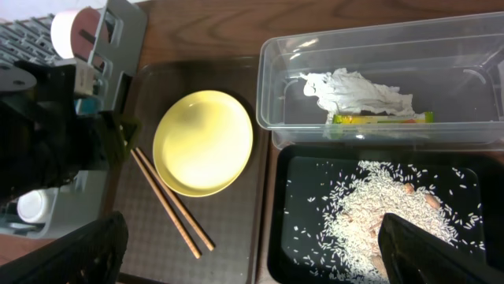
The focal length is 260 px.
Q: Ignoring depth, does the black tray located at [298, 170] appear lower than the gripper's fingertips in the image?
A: No.
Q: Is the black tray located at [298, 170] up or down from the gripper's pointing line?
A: Down.
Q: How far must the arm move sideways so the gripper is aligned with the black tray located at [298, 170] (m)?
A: Right 0.073m.
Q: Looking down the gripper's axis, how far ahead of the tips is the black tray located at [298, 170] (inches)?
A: 10.6in.
